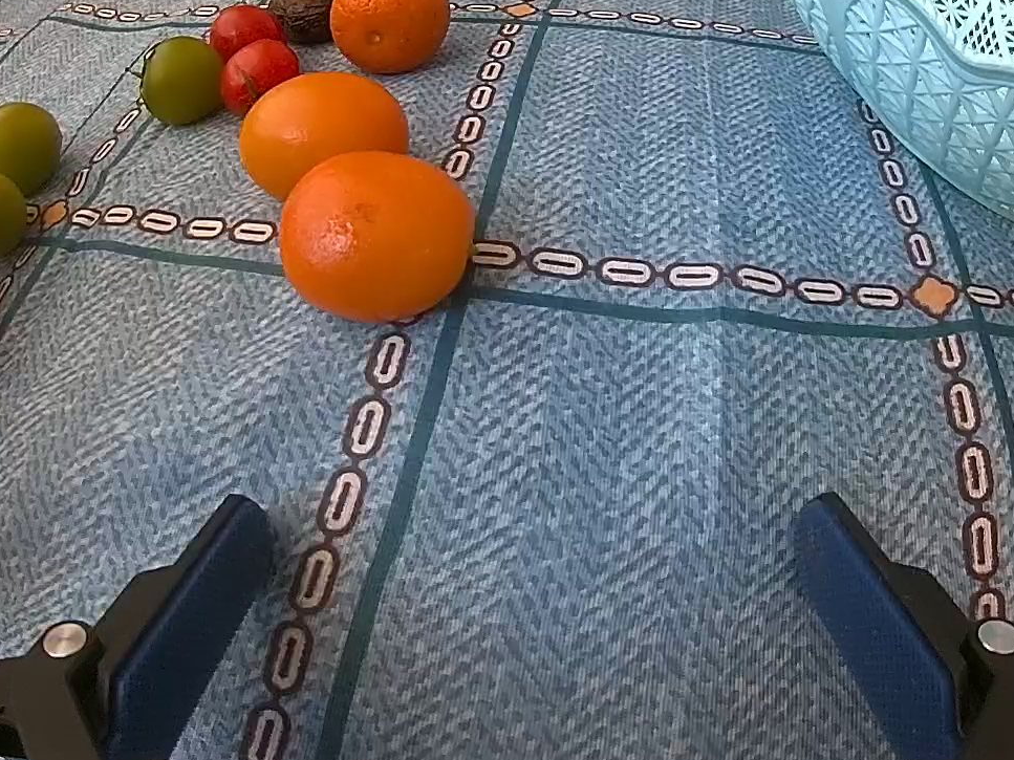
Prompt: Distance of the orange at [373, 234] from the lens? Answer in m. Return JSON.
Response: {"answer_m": 0.122}

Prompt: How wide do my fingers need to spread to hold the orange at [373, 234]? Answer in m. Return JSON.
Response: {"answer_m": 0.040}

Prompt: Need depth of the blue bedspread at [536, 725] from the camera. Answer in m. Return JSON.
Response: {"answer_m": 0.089}

